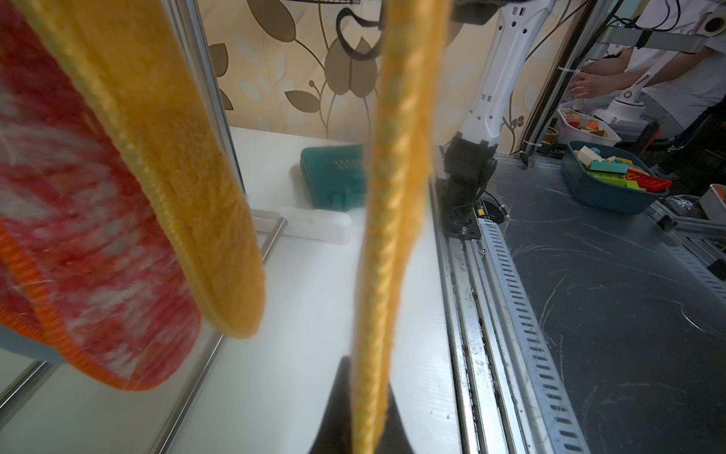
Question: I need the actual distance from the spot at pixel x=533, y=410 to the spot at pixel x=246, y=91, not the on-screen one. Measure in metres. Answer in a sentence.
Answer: The straight-line distance between the spot at pixel x=533, y=410 and the spot at pixel x=246, y=91 is 0.950 metres.

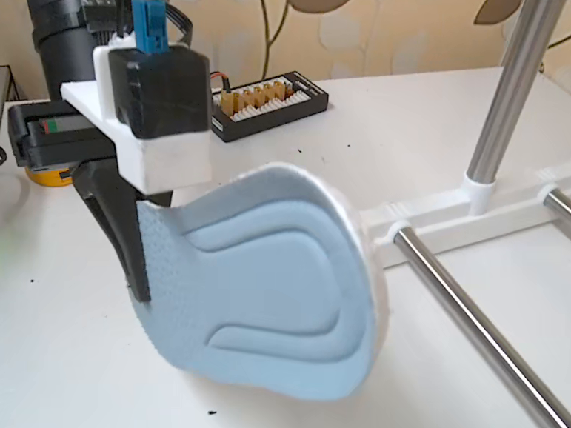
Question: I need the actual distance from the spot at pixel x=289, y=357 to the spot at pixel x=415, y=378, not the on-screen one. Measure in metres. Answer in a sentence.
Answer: The straight-line distance between the spot at pixel x=289, y=357 and the spot at pixel x=415, y=378 is 0.196 metres.

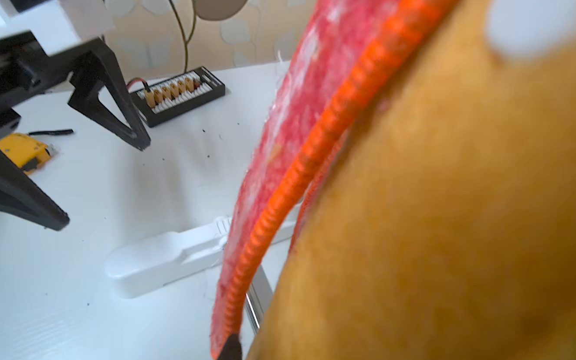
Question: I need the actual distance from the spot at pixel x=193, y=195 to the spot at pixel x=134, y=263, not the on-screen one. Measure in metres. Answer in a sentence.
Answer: The straight-line distance between the spot at pixel x=193, y=195 and the spot at pixel x=134, y=263 is 0.122 metres.

